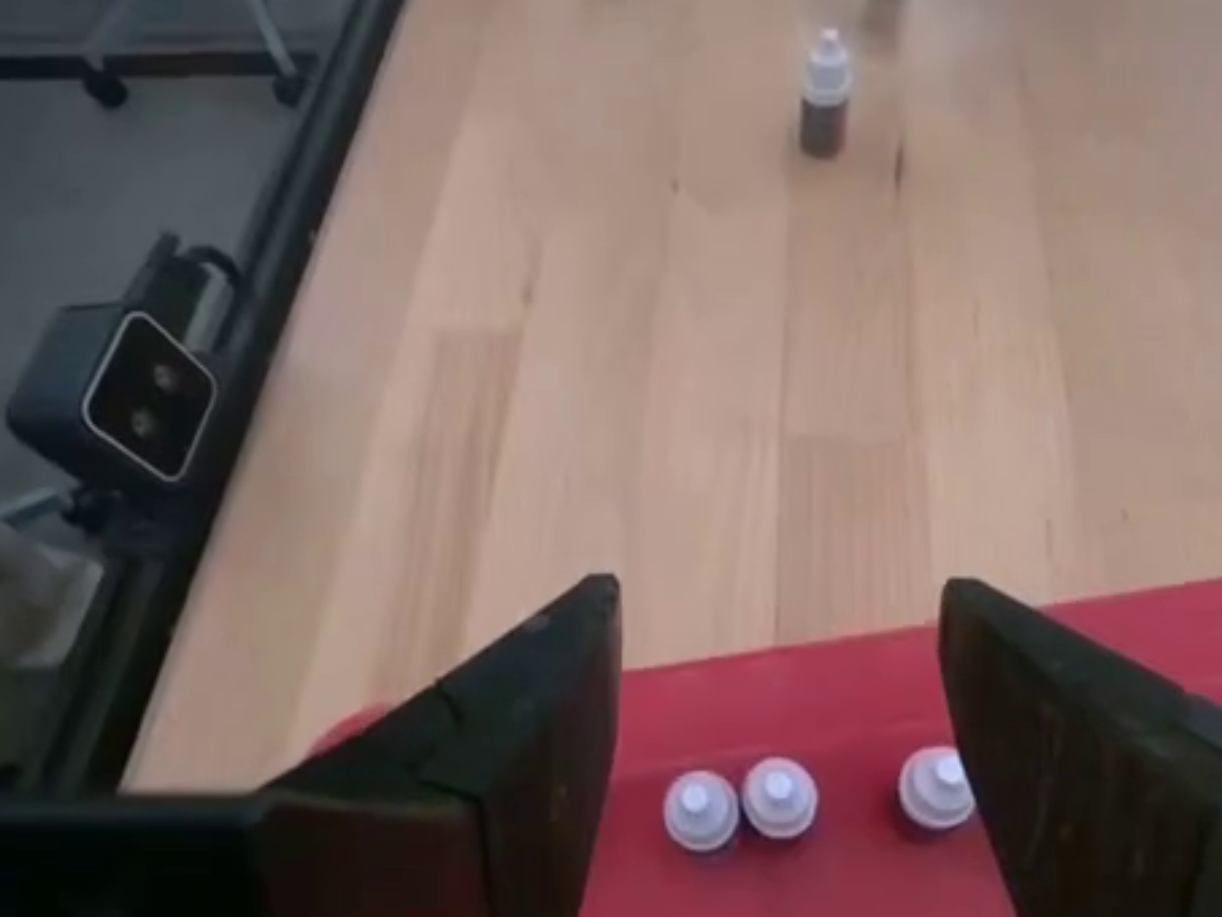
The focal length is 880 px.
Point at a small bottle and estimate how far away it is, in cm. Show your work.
Location: (777, 783)
Opposite edges: (781, 758), (781, 837)
Apparent size = 837 − 758 = 79 px
Actual size ≈ 1.7 cm
Distance from the camera = focal length × actual size / apparent size = 880 × 1.7 / 79 = 18.9 cm
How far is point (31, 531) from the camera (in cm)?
123.4
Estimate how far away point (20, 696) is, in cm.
106.2
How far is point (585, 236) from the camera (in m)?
0.341
